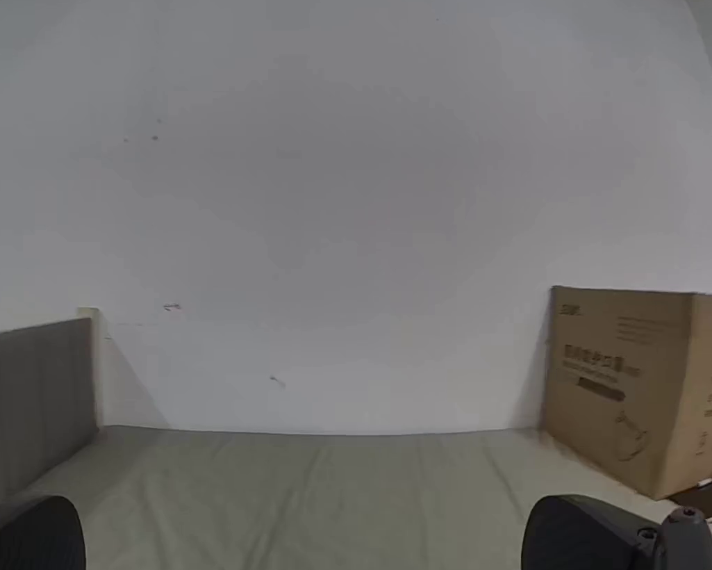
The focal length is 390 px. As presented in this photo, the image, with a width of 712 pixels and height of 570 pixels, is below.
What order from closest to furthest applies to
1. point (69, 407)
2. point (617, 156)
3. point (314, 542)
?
point (314, 542) → point (69, 407) → point (617, 156)

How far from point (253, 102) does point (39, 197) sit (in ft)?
2.645

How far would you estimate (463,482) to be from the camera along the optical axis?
0.866m

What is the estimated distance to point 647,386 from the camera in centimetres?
82.2

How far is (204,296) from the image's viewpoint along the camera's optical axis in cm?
113.1

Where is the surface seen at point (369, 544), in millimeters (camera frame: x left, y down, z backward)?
(-38, 460, -606)

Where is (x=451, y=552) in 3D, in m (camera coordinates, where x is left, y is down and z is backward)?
(-0.186, 0.467, -0.586)

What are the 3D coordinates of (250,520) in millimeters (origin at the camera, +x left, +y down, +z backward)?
(193, 454, -650)

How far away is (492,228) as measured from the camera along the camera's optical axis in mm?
1266

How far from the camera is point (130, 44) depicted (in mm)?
1089

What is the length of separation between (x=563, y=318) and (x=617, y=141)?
79.6 cm

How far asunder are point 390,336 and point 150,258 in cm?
78.7

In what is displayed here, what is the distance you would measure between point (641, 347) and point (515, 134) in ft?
2.664

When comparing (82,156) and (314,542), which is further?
(82,156)

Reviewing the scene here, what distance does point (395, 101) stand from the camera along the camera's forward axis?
121.8 cm

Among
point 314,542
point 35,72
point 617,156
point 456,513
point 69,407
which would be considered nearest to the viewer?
point 314,542

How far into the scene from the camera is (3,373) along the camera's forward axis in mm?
584

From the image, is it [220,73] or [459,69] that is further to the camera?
[459,69]

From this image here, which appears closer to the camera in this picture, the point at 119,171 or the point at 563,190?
the point at 119,171

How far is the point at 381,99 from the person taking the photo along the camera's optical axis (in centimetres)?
121.2

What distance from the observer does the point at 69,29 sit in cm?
104.8

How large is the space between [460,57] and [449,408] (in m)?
1.215

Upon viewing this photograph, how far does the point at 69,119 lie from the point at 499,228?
5.008 ft
